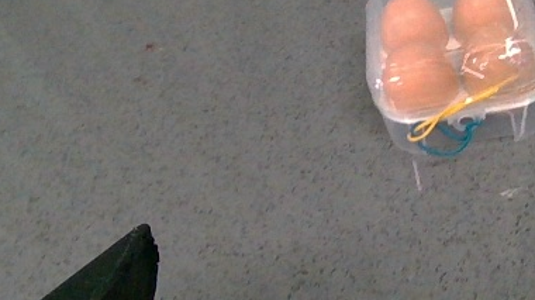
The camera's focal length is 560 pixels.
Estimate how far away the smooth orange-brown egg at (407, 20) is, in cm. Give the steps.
Physical span ≈ 3.6 cm
Opposite edges: (382, 23), (442, 18)
Apparent span = √((442 − 382)² + (23 − 18)²) = 60 px
Distance from the camera = focal length × physical span ÷ apparent span = 560 × 3.6 ÷ 60 = 33.6 cm
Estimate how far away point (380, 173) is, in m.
0.340
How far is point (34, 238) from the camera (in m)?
0.380
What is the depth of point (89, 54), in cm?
52.5
